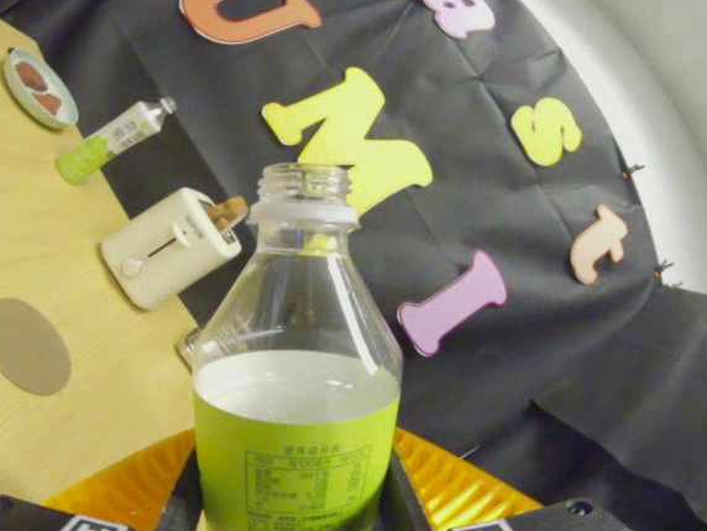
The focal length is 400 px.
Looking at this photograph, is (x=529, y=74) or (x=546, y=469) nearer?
(x=546, y=469)

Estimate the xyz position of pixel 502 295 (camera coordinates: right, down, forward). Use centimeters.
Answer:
(38.7, 8.5, 97.8)

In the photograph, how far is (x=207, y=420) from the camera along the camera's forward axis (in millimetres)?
95

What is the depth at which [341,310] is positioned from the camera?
10.6 centimetres

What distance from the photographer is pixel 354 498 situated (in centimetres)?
9.6

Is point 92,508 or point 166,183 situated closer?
point 92,508

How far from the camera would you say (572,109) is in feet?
3.289

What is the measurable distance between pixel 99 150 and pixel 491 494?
0.660m

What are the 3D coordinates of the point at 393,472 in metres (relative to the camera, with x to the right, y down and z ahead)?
(0.015, 0.073, 0.108)

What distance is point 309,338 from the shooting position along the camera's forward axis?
0.328 feet

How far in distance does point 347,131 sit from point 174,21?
0.543 m

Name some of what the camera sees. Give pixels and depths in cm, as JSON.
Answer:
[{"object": "uncapped bottle", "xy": [297, 399], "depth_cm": 9.2}]

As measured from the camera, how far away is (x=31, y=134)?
479 millimetres

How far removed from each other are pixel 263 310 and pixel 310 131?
83.1 cm

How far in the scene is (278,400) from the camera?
91 mm

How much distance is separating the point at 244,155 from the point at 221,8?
18.42 inches

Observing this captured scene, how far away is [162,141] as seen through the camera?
0.757 metres

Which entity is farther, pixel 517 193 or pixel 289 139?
pixel 517 193
